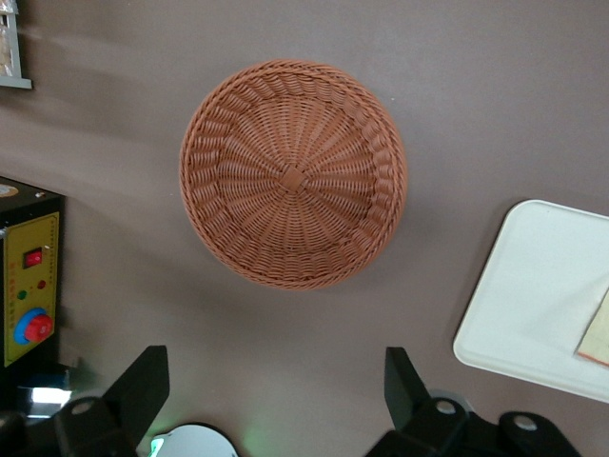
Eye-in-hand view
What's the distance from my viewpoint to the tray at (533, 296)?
Roughly 52.6 centimeters from the viewpoint.

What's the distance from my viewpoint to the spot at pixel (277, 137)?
Roughly 49.6 centimeters from the viewpoint.

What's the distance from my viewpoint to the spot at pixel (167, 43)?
Roughly 49.0 centimeters from the viewpoint.

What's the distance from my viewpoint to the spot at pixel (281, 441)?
Roughly 66.9 centimeters from the viewpoint.

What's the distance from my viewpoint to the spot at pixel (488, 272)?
Roughly 52.2 centimeters from the viewpoint.

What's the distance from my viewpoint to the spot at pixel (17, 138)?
Roughly 56.0 centimeters from the viewpoint.

